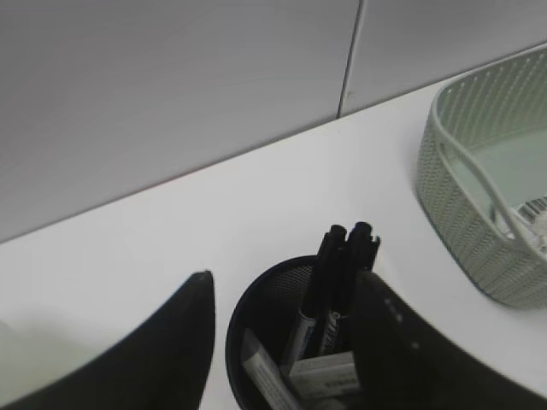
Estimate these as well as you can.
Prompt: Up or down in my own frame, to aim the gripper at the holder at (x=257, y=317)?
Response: In the tool frame, pointing straight at the holder at (x=257, y=317) requires the gripper to move down.

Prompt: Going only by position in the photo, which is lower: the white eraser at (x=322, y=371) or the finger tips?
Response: The white eraser at (x=322, y=371) is lower in the photo.

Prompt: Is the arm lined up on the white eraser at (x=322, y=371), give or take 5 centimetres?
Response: No

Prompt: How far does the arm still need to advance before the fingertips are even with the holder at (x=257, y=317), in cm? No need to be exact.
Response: 6 centimetres or so.

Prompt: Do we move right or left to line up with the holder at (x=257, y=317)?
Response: Left.

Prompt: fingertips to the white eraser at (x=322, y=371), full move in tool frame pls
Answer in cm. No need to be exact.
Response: Move the gripper 2 centimetres to the right, 7 centimetres down and 5 centimetres forward.

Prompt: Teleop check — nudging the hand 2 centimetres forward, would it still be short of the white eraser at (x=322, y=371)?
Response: Yes

